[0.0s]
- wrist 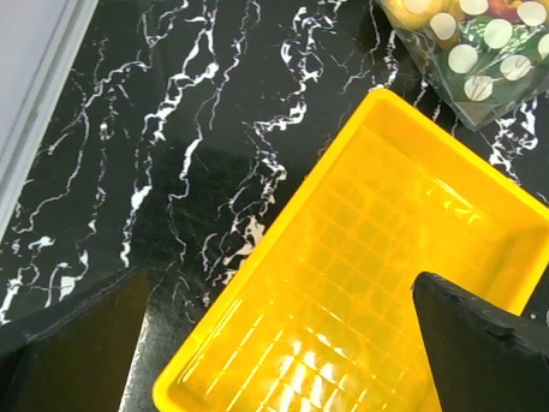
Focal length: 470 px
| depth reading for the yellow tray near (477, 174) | 48.6 cm |
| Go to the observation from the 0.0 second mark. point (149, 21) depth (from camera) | 53.1 cm |
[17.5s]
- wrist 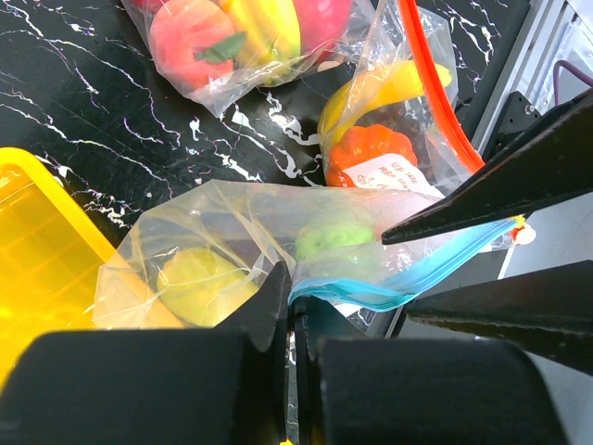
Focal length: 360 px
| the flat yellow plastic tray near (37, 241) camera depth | 31.0 cm |
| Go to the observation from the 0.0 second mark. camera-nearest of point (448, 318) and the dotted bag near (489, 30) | point (448, 318) |
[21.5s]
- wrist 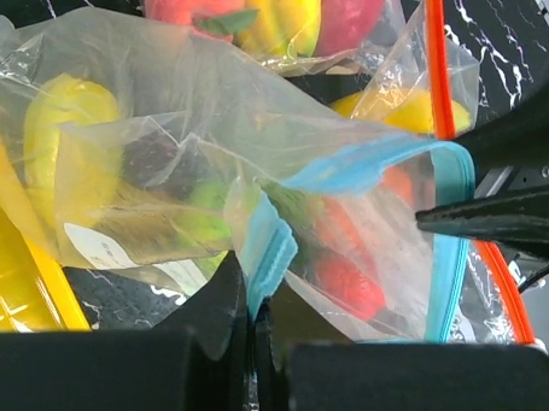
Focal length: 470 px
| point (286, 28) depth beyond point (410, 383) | 30.6 cm |
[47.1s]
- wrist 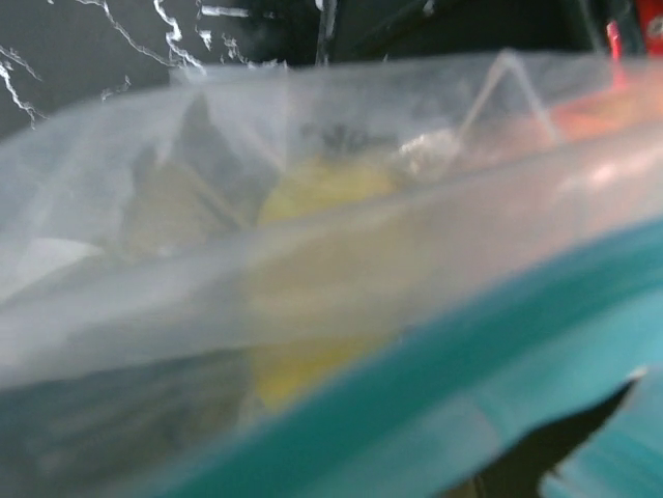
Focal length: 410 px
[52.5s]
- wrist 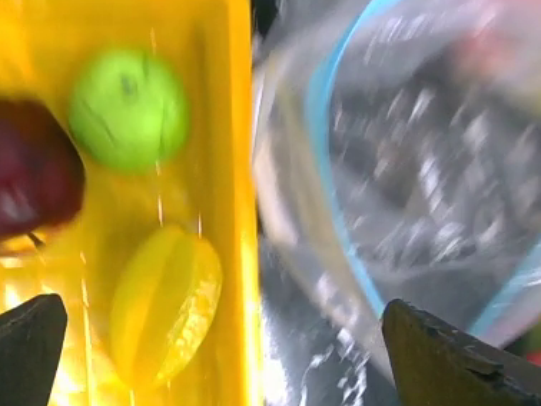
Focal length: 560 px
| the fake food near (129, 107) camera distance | 28.8 cm |
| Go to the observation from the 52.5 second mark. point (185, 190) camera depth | 36.1 cm |
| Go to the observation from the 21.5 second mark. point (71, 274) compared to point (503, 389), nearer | point (503, 389) |
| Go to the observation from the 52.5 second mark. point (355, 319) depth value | 39.5 cm |
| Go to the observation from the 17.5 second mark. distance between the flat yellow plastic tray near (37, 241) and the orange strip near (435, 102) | 33.6 cm |
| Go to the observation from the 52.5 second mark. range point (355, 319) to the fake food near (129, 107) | 21.6 cm |
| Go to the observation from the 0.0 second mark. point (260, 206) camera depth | 49.9 cm |
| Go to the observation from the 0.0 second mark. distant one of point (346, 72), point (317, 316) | point (346, 72) |
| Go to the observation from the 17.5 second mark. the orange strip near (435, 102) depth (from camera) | 22.4 cm |
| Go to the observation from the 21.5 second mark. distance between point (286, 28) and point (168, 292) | 23.0 cm |
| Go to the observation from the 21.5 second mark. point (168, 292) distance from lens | 39.1 cm |
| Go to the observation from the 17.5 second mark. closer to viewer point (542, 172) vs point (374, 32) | point (542, 172) |
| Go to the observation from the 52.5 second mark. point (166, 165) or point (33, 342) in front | point (33, 342) |
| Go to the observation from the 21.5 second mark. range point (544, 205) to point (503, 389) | 12.1 cm |
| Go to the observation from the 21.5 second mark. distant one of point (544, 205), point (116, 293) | point (116, 293) |
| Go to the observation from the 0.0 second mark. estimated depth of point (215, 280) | 47.4 cm |
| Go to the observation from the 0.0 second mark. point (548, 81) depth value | 52.2 cm |
